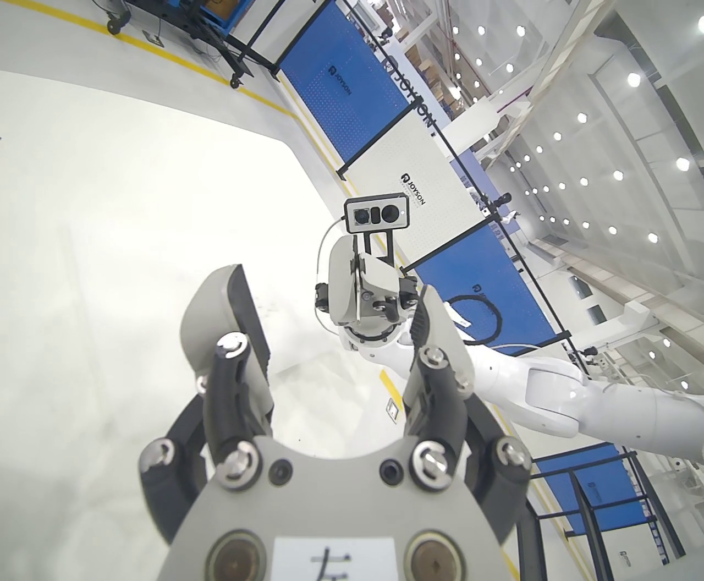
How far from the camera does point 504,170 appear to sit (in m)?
5.72

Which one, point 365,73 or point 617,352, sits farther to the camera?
point 617,352

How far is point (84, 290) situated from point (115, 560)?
8.13 inches

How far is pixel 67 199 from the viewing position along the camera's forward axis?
0.23m

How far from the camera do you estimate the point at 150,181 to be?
0.31 meters

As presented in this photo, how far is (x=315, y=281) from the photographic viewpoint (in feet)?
1.65

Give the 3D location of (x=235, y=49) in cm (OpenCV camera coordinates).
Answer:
(-107.2, -243.8, 249.8)

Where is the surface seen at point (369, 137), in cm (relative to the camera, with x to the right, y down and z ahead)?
(32.1, -174.4, 295.6)

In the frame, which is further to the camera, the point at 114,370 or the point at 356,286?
the point at 114,370

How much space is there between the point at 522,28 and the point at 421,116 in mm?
3285

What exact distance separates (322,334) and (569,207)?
23.788 ft

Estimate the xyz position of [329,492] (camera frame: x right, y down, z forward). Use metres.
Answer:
(-0.003, 0.044, 0.056)

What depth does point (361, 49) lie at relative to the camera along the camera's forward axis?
2.66m

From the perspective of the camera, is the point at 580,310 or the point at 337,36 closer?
the point at 337,36

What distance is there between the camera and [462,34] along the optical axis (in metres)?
4.77

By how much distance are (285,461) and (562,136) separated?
6.74 metres

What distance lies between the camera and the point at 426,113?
2639 millimetres

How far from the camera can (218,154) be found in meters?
0.44

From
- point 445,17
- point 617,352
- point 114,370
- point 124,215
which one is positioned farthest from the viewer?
point 445,17

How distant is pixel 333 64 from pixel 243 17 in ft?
3.22

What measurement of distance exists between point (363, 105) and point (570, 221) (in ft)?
17.93

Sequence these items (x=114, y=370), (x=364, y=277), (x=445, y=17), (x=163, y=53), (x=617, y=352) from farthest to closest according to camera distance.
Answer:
(x=445, y=17) > (x=617, y=352) > (x=163, y=53) > (x=114, y=370) > (x=364, y=277)

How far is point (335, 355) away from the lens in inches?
17.86
